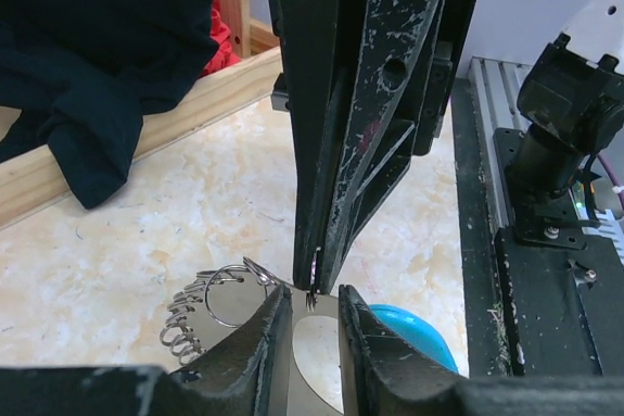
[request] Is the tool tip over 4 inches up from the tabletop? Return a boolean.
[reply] true
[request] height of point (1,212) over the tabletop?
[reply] Relative to the tabletop, the height of point (1,212) is 0.7 inches.
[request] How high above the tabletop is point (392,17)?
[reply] Relative to the tabletop, the height of point (392,17) is 10.2 inches.
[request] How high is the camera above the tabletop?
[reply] The camera is 12.0 inches above the tabletop.
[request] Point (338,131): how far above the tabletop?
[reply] Measured up from the tabletop, point (338,131) is at 8.9 inches.
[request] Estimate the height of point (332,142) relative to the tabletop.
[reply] Relative to the tabletop, the height of point (332,142) is 8.7 inches.
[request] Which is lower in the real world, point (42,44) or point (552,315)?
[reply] The one that's lower is point (552,315).
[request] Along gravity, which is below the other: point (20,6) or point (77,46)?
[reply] The one that's lower is point (77,46).
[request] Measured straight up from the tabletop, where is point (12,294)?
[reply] Point (12,294) is 0.0 inches above the tabletop.
